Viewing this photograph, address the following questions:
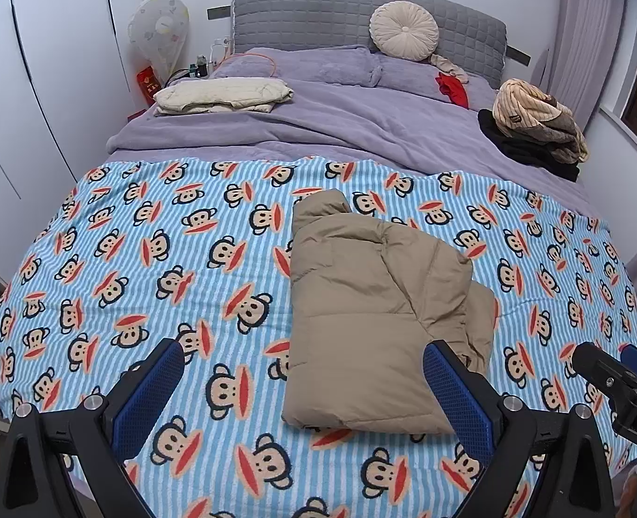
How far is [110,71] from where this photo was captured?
48.41 inches

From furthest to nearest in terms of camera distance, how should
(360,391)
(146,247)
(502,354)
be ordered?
(146,247)
(502,354)
(360,391)

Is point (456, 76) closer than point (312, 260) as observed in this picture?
No

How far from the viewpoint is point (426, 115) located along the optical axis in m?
0.906

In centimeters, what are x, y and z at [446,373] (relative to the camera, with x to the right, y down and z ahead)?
(5.0, 4.4, 9.7)

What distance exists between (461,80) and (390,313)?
147.2cm

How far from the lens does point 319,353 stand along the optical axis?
31.5cm

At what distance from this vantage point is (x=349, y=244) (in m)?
0.404

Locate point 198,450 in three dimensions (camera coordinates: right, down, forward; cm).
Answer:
(-15.5, 25.4, 29.5)

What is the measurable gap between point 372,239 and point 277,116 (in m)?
0.563

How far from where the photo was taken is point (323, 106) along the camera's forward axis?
0.883 m

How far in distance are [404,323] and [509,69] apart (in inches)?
83.09

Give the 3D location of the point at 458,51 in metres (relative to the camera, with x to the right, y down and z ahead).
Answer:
(0.841, -1.201, 1.210)

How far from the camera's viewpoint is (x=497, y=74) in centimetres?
128.5

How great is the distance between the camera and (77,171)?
1.229 meters

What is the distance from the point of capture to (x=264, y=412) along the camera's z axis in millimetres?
348

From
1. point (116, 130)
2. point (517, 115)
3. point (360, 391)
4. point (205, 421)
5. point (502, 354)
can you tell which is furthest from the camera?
point (116, 130)

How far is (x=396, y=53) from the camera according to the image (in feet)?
3.983

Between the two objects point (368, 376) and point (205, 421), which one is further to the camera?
point (205, 421)

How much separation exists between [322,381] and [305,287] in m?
0.130

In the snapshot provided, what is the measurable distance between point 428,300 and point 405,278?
0.133 feet

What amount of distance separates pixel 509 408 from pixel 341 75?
1408mm

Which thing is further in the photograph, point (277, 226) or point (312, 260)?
point (277, 226)
